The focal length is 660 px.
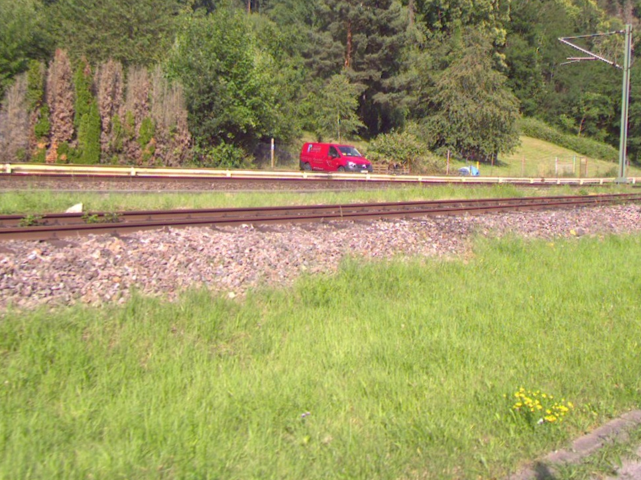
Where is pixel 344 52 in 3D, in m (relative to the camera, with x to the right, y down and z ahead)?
(2.04, -15.69, 56.25)

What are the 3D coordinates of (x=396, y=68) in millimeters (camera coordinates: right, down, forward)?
(6855, -15016, 59306)

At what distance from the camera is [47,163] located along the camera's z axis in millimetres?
22542

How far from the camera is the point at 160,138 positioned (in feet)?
84.9

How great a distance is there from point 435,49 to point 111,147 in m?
54.7

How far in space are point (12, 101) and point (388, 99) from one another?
3822 cm

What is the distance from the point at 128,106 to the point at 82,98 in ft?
7.05

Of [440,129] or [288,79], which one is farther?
[440,129]

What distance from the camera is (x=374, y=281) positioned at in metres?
7.54

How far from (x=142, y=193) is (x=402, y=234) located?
625 centimetres

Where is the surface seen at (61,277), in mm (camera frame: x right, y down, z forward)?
(-2284, 315, 5743)

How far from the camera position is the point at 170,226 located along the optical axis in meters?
7.90

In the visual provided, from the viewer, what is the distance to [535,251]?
33.0 ft

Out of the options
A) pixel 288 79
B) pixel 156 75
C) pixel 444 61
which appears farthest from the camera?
pixel 444 61

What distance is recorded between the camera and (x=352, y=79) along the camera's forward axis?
5541cm

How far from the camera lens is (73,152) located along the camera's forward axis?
23.1 m

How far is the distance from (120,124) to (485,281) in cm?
1956

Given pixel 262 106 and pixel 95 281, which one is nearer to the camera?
pixel 95 281

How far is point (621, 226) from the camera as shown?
14.2m

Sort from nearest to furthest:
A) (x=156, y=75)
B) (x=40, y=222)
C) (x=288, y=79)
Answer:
1. (x=40, y=222)
2. (x=156, y=75)
3. (x=288, y=79)

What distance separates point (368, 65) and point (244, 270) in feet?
168

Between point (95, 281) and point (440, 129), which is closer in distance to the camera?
point (95, 281)

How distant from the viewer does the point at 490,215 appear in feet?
39.6
